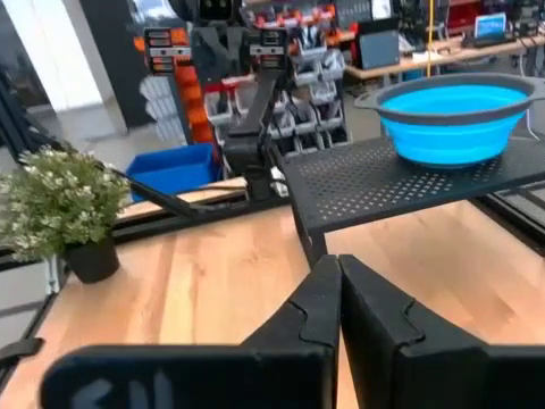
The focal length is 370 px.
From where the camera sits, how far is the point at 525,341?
1.199 ft

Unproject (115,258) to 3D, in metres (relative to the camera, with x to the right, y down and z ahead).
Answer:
(-0.263, 0.091, 0.637)

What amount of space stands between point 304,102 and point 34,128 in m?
1.88

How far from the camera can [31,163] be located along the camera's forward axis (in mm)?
531

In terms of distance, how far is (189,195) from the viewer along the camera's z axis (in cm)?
85.1

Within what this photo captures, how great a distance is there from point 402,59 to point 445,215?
6.485ft

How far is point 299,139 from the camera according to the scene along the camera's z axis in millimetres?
2359

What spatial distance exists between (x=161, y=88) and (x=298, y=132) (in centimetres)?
105.9

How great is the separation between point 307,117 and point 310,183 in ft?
6.38

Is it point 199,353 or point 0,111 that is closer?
point 199,353

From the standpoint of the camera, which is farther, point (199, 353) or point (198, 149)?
point (198, 149)

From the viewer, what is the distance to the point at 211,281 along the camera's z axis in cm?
56.6

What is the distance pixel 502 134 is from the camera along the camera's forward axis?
0.40m

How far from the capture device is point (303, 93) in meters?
2.31

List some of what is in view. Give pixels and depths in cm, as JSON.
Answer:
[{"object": "bowl", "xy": [458, 114], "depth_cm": 37.6}]

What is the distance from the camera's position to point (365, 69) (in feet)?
7.25

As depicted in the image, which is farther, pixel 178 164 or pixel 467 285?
pixel 178 164

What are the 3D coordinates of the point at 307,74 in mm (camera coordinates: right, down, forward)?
(212, -785, 2204)
